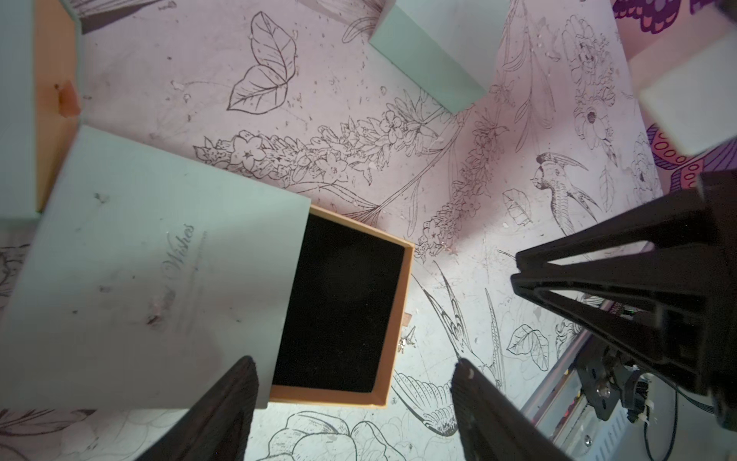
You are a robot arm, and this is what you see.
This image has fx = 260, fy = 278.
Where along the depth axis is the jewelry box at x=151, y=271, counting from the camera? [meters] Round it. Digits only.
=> 0.10
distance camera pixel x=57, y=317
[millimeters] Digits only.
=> 88
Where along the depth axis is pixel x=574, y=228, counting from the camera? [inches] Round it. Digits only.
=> 12
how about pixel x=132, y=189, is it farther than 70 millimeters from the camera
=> yes
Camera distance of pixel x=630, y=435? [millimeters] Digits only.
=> 310
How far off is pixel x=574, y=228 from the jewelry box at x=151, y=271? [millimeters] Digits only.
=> 390
